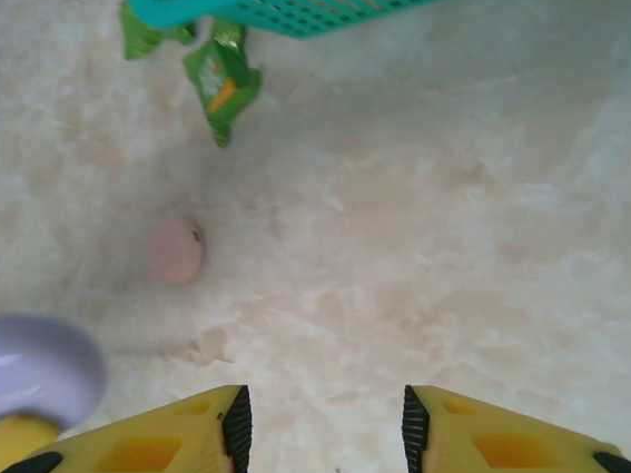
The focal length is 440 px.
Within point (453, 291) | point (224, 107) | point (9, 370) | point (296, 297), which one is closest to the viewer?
point (9, 370)

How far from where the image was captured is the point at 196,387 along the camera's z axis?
0.328m

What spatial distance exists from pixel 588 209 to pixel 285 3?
18.4 centimetres

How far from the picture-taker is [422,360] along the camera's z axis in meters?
0.241

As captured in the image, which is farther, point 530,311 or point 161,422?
point 530,311

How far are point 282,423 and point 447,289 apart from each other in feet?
0.465

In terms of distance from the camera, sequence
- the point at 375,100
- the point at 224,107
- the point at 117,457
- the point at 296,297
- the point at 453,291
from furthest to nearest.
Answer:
the point at 224,107 > the point at 296,297 > the point at 375,100 > the point at 453,291 > the point at 117,457

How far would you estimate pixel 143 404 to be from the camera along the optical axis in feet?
1.173

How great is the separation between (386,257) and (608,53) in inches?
5.88

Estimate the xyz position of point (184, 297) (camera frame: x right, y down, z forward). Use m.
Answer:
(-0.102, 0.048, 0.341)

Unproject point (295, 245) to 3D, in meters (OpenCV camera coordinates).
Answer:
(-0.013, 0.006, 0.291)

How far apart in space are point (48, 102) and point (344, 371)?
0.424 metres

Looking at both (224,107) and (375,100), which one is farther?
(224,107)

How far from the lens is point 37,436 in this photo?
0.138 m

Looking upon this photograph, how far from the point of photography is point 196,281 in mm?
336

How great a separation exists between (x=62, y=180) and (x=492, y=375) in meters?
0.428

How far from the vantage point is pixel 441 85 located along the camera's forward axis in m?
0.247

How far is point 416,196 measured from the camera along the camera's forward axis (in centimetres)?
25.0

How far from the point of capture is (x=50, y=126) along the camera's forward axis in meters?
0.461

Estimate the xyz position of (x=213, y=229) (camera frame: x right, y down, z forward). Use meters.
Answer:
(-0.077, -0.005, 0.330)

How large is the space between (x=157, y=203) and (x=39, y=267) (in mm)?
188

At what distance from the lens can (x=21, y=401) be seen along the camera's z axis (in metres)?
0.135

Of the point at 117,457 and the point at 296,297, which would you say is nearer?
the point at 117,457
